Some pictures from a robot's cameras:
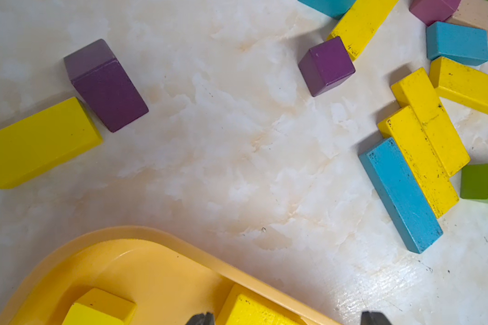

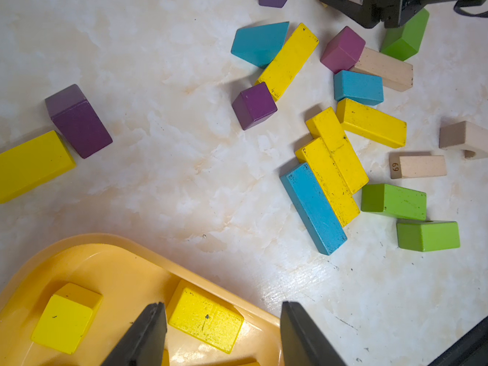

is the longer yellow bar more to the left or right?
Right.
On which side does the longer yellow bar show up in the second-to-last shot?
Right.
